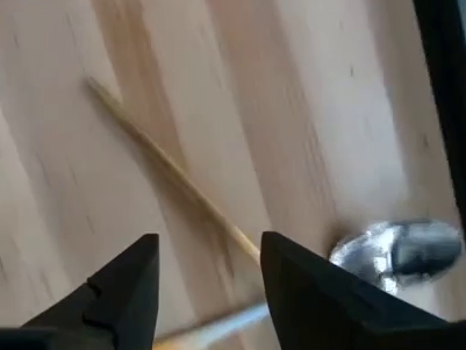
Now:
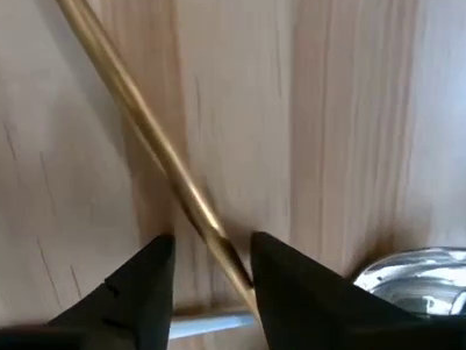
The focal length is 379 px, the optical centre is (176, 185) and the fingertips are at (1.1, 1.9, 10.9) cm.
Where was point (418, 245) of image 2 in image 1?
[359, 228]
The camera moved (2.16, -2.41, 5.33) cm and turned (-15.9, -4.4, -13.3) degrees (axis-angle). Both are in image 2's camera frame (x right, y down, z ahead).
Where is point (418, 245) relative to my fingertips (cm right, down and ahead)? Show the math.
Match in image 1: (359, 228)
Lens distortion: small
Without the rotation = (359, 228) rotated by (15.9, 4.4, 13.3) degrees = (391, 169)
Parallax in y = 169 - 245 = -76 px
Pixels from centre = 169 - 185 = -16 px
Depth = (focal length · move down - pixels from centre · move ahead) / parallax = (379 · (-2.41) - (-16) · 5.33) / (-76) = (-913.39 - (-85.28)) / (-76) = -828.11 / (-76) = 10.9 cm
Right of the camera = (x - centre x) · depth / focal length = (418 - 176) · 10.9 / 379 = 7.0 cm
Down from the camera = (y - centre y) · depth / focal length = (245 - 185) · 10.9 / 379 = 1.7 cm
From the fingertips = (right, down, depth) - fingertips = (7.0, 1.7, 10.9) - (1.1, 1.9, 10.9) = (5.9, -0.2, 0.0) cm
Between the fingers? no
